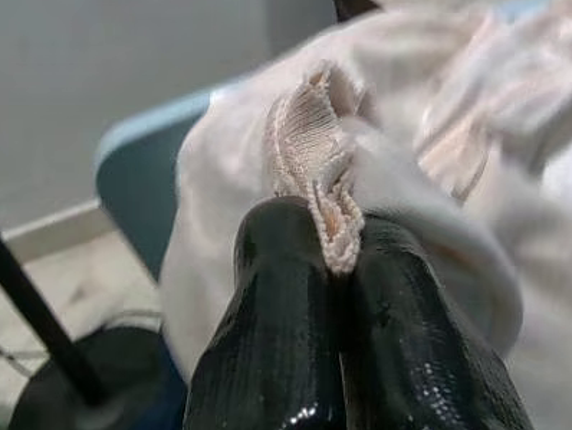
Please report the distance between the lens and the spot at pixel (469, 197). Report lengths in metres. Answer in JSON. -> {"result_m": 0.186}
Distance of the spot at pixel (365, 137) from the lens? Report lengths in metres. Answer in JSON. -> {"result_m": 0.103}
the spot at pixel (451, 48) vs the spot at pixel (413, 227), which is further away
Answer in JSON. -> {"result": "spot at pixel (451, 48)"}
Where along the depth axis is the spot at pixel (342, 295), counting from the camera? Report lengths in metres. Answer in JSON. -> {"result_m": 0.077}
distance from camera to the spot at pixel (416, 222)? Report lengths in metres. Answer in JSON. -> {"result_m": 0.096}
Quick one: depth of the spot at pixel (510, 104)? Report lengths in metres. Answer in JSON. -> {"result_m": 0.210}
